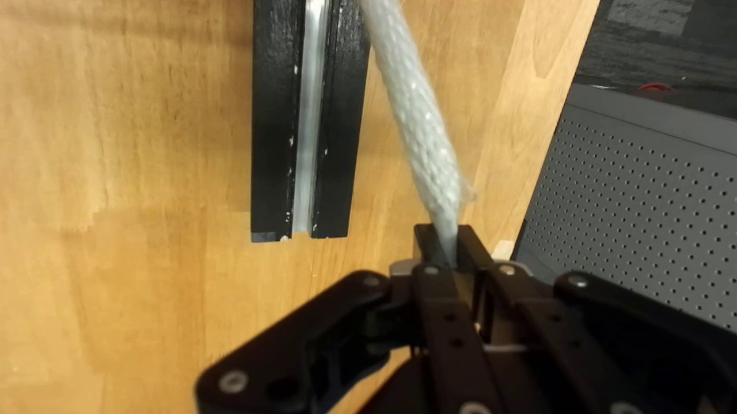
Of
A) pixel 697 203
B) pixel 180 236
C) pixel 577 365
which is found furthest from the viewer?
pixel 697 203

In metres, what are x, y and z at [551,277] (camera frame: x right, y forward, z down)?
(0.471, 1.096, 0.176)

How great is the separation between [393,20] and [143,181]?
239 millimetres

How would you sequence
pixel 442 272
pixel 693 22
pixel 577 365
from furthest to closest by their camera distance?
pixel 693 22, pixel 442 272, pixel 577 365

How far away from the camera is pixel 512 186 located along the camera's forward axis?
0.405 metres

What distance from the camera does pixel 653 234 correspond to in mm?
830

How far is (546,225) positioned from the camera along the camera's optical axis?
1110 millimetres

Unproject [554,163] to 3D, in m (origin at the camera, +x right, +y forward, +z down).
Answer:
(0.470, 1.077, -0.118)

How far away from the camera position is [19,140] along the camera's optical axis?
27.0cm

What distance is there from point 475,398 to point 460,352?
0.55 inches

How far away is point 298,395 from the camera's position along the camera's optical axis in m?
0.086

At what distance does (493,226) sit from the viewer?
1.379ft

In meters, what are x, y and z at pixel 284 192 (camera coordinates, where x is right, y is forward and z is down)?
(-0.056, 0.277, -0.011)

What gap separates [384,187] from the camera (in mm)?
364

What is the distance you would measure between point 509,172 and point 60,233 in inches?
14.49

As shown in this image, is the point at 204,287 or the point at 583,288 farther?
the point at 204,287

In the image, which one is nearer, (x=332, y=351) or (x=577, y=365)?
(x=577, y=365)

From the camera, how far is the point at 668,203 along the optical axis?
31.54 inches

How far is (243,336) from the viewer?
15.36 inches

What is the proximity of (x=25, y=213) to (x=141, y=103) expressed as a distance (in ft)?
0.369

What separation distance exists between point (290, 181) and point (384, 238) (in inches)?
5.48

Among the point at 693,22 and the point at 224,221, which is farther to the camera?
the point at 693,22

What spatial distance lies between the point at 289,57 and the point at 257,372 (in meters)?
0.200
